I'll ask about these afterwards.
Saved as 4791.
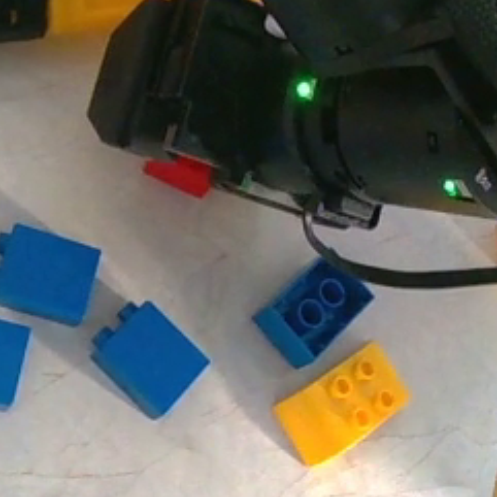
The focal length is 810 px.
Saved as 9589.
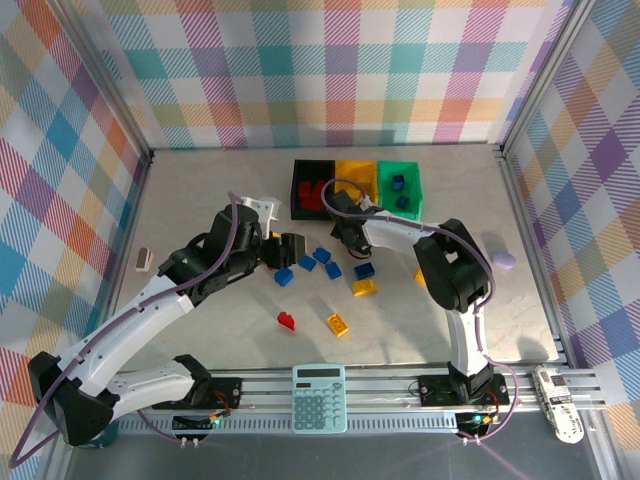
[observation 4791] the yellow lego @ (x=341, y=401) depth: 14 inches
